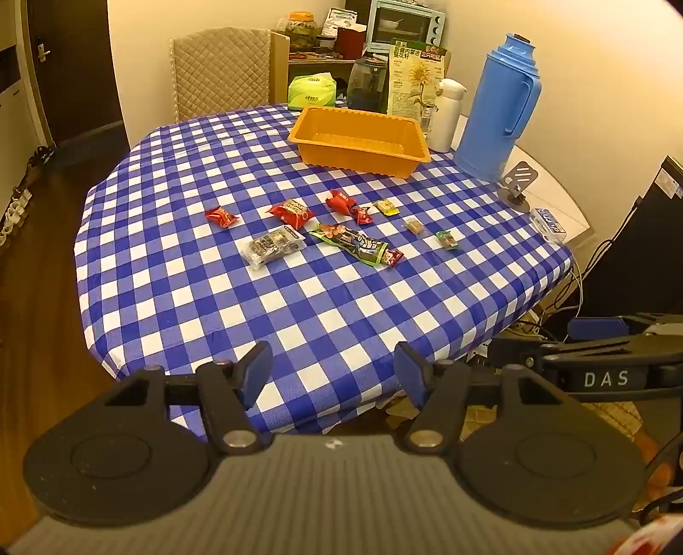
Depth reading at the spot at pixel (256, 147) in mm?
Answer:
I'd estimate 644 mm.
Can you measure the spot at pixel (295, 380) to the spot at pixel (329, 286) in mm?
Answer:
Just about 137 mm.
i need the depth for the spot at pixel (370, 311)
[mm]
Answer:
402 mm or so.
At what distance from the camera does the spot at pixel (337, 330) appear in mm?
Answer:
Maybe 380 mm.
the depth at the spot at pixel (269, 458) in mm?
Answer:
It's about 54 mm away.
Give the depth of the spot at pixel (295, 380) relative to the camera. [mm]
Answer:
Approximately 333 mm.
